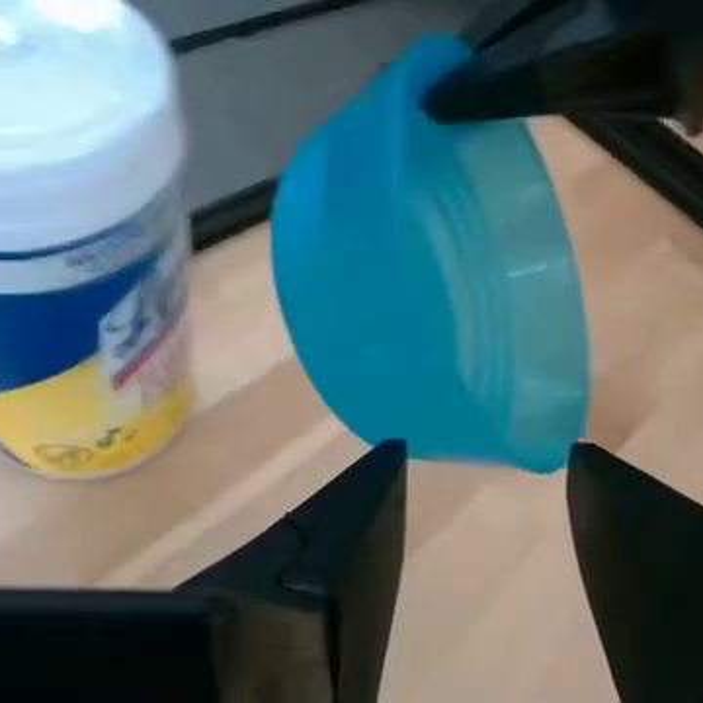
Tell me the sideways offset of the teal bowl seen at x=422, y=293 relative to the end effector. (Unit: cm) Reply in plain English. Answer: My estimate is 1.1 cm to the left.
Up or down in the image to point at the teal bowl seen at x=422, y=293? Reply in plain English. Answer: It has to go up to point at the teal bowl seen at x=422, y=293.
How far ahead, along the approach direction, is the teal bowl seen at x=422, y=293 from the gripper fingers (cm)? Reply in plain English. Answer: I'd say 4.3 cm.
